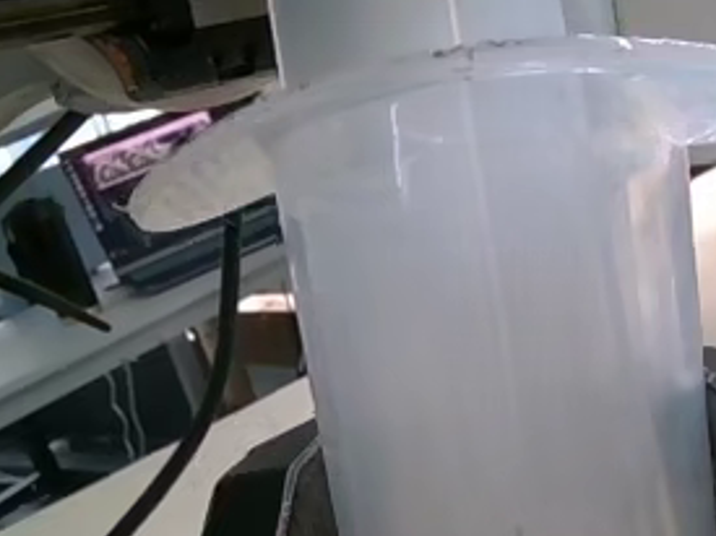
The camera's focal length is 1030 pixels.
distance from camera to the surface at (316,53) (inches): 4
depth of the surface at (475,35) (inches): 3
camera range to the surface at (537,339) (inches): 3
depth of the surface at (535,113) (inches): 3
